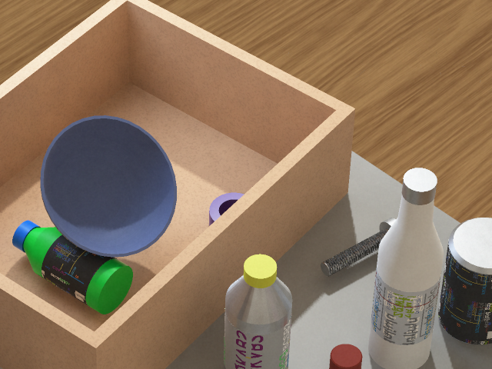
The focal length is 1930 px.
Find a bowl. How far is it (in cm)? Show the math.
Location: (108, 186)
Edge pixels: (57, 135), (159, 237)
Size in pixels = √((159 - 57)² + (237 - 135)²) = 144 px
Physical size ≈ 14.1 cm
Depth = focal length × physical size / size in pixels = 1930 × 14.1 / 144 = 189.0 cm
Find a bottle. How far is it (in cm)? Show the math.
Location: (74, 267)
Edge pixels: (16, 230), (126, 296)
Size in pixels = √((126 - 16)² + (296 - 230)²) = 128 px
Physical size ≈ 12.8 cm
Depth = focal length × physical size / size in pixels = 1930 × 12.8 / 128 = 193.0 cm
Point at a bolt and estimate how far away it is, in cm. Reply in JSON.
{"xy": [356, 250], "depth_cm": 192.9}
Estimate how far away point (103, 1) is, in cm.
343.1
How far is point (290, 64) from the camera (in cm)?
332.4
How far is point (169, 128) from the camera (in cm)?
207.4
